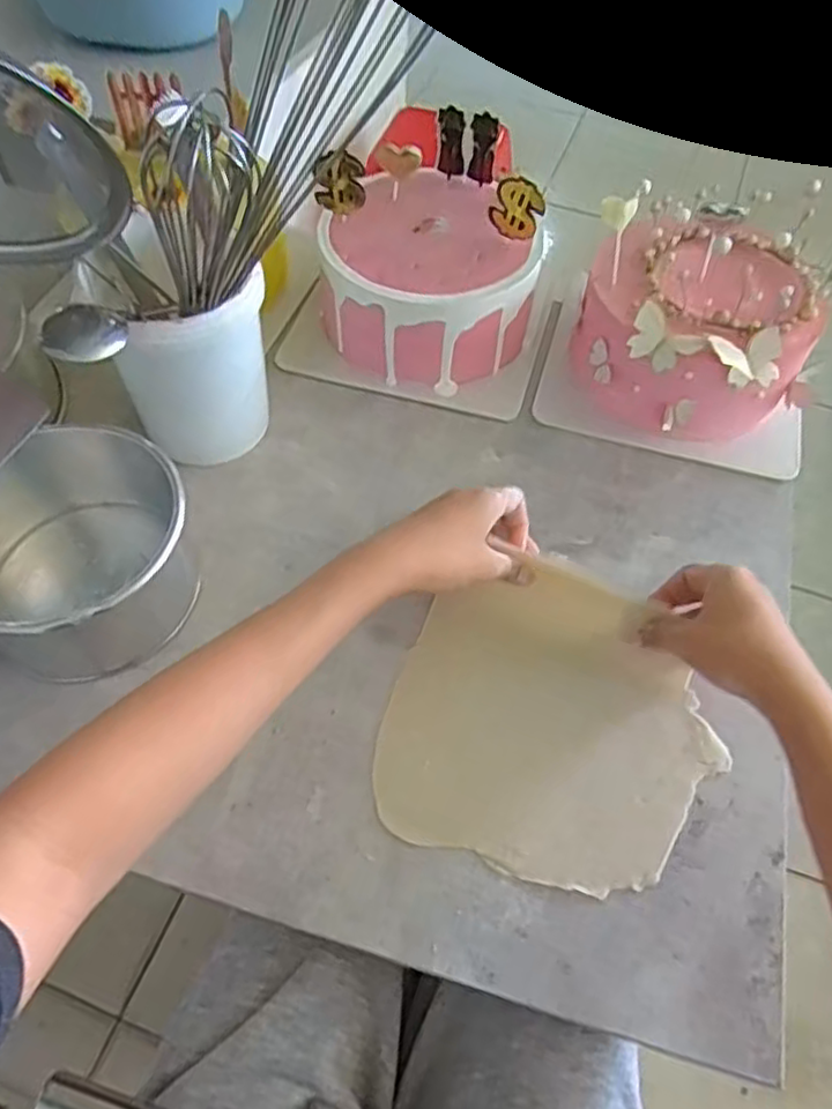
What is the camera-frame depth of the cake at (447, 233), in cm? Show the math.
Edges: (445, 106), (443, 398)
True size parallel to the image plane ≈ 23.8 cm
Size in pixels = √((445 - 443)² + (398 - 106)²) = 292 px
Focal length ≈ 740 px
Distance = focal length · true size / size in pixels = 740 · 23.8 / 292 = 60.3 cm
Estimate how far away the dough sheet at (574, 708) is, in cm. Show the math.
Edges: (421, 626), (729, 770)
True size parallel to the image plane ≈ 20.8 cm
Size in pixels = √((729 - 421)² + (770 - 626)²) = 340 px
Distance = focal length · true size / size in pixels = 740 · 20.8 / 340 = 45.3 cm
